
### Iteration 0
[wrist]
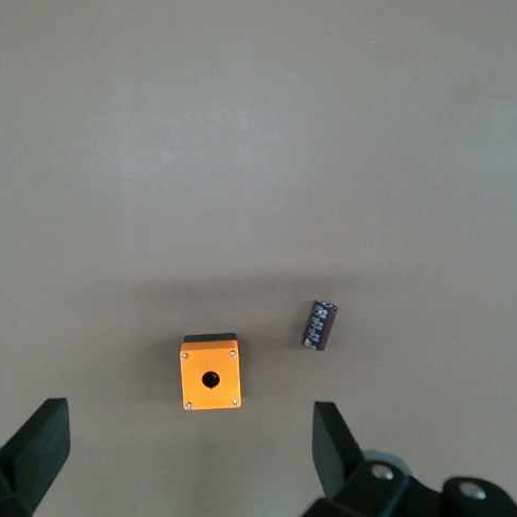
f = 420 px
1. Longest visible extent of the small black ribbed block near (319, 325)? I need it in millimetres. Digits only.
62
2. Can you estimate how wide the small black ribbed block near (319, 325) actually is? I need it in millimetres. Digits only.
33

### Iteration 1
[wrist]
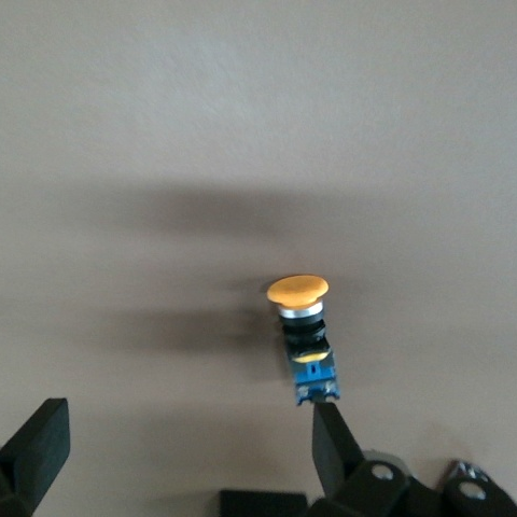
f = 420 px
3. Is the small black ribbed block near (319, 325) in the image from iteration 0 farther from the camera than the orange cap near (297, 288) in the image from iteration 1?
Yes
